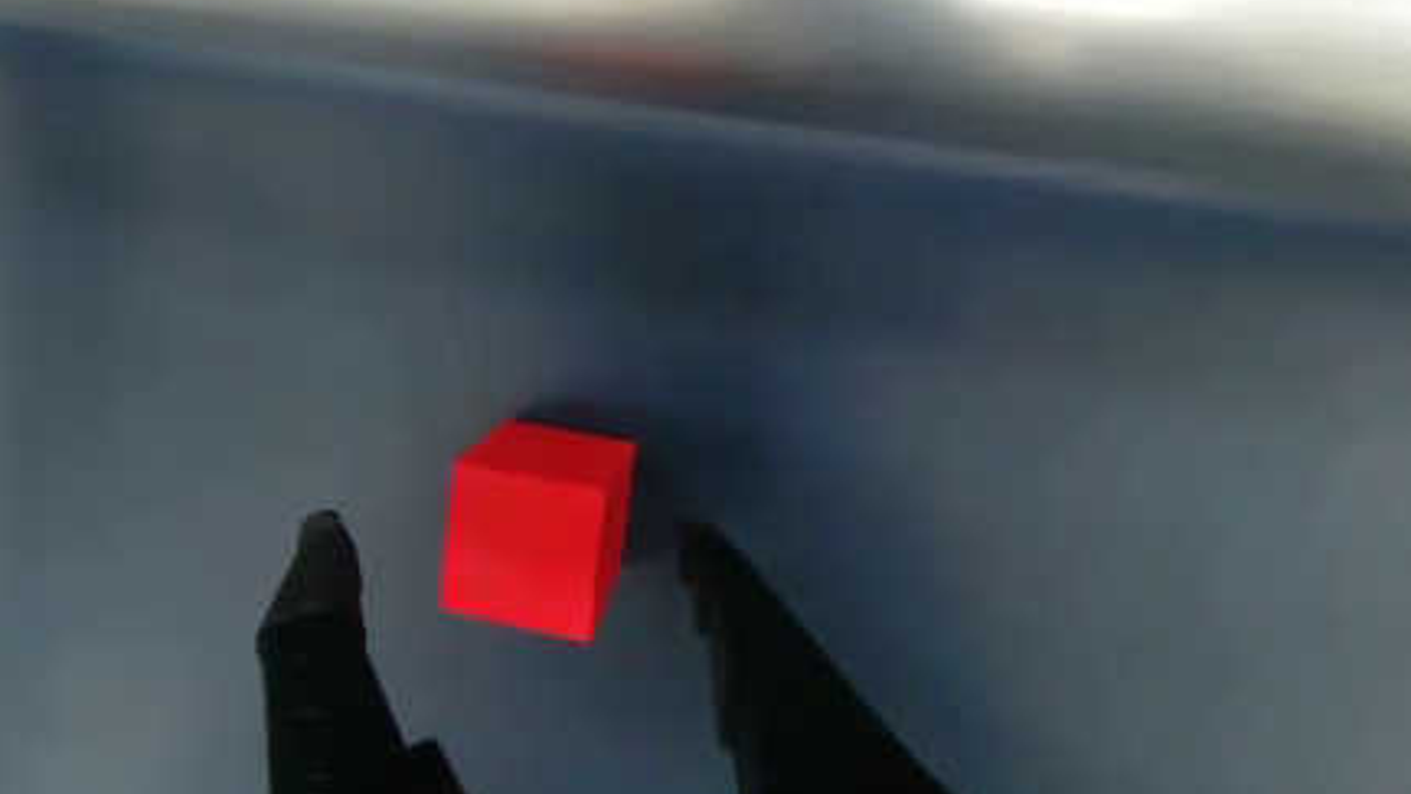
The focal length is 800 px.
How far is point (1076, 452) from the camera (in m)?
0.138
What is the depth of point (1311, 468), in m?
0.130
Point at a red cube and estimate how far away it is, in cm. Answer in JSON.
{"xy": [534, 544], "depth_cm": 13.0}
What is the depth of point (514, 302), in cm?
15.8
